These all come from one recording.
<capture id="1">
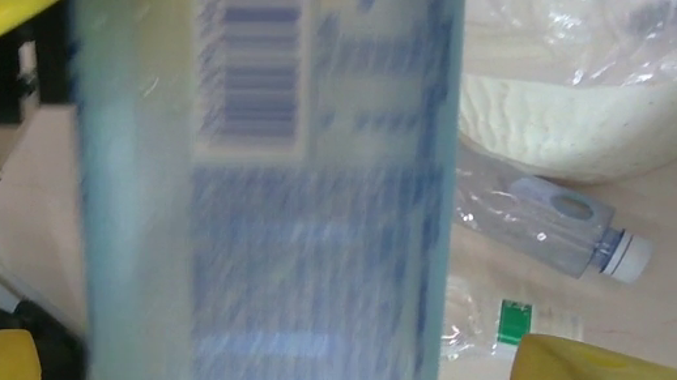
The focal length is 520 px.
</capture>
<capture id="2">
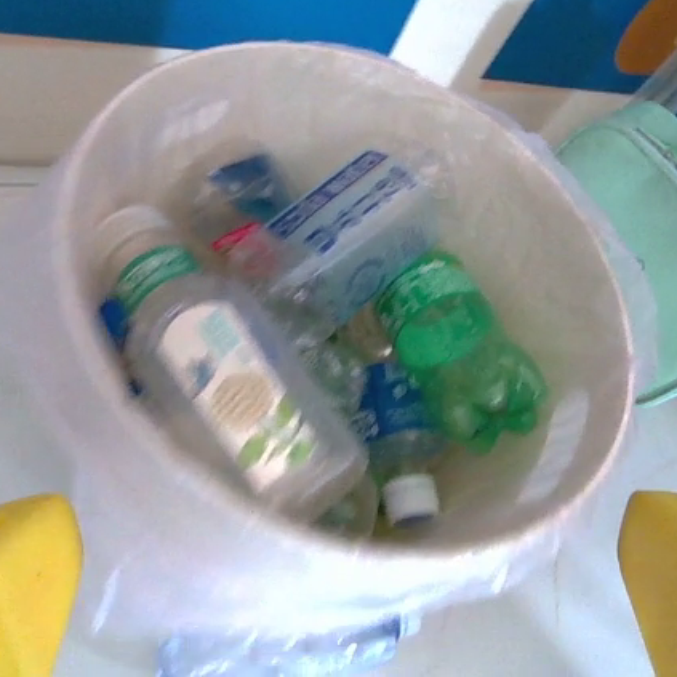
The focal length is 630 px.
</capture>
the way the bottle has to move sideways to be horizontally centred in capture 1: left.
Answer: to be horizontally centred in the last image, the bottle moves right.
